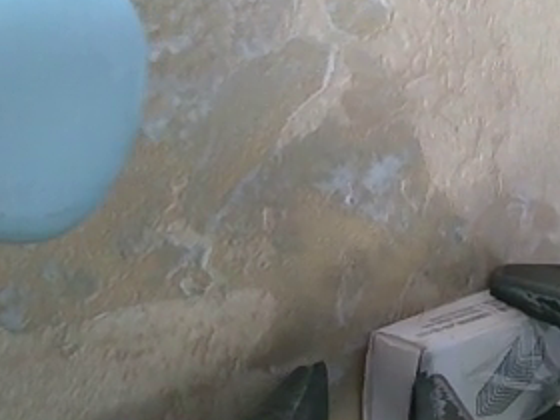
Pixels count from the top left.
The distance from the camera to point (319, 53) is 137mm.
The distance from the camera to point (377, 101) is 146mm.
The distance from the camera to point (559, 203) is 190mm.
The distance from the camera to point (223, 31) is 125mm.
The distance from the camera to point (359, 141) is 146mm.
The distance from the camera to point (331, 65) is 139mm.
